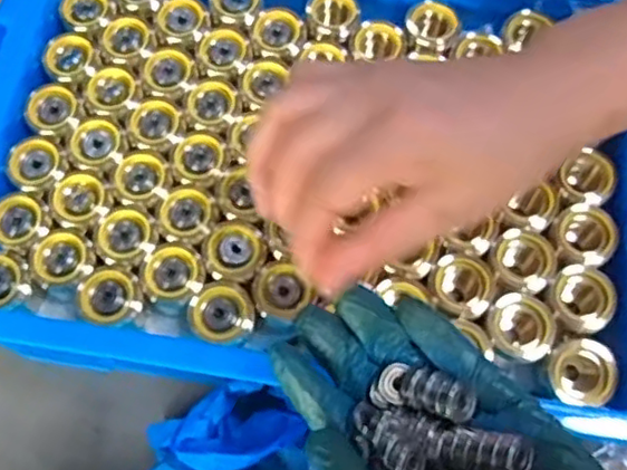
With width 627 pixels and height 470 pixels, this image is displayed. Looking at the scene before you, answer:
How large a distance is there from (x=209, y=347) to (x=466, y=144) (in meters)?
0.147

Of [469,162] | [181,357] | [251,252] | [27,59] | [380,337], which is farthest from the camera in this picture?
[27,59]

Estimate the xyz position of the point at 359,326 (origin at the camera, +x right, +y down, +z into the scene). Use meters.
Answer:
(0.018, 0.036, 0.278)

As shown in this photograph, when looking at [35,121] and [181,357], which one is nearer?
[181,357]

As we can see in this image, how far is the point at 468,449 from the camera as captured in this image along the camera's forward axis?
0.828 feet

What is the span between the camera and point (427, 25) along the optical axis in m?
0.399

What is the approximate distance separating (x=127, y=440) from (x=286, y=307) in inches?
5.69

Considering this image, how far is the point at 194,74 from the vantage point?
38.4cm

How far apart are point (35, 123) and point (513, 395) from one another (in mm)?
271

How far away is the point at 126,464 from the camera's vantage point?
39.6 centimetres

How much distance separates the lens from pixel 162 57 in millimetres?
379

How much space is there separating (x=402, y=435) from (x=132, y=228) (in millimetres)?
172

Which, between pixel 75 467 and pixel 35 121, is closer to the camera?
pixel 35 121

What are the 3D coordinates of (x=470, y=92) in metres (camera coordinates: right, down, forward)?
(0.056, -0.051, 0.249)

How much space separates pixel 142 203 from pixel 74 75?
8.7cm

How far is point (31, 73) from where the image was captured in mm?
384

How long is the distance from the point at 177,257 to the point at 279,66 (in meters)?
0.119

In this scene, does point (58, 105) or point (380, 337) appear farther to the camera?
point (58, 105)

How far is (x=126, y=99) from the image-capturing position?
38.0 centimetres

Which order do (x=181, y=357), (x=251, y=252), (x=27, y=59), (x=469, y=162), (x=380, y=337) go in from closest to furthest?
(x=469, y=162)
(x=380, y=337)
(x=181, y=357)
(x=251, y=252)
(x=27, y=59)

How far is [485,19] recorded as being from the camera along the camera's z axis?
404mm

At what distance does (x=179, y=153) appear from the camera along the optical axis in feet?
1.164

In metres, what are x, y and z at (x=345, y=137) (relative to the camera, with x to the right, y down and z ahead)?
(0.011, -0.035, 0.249)
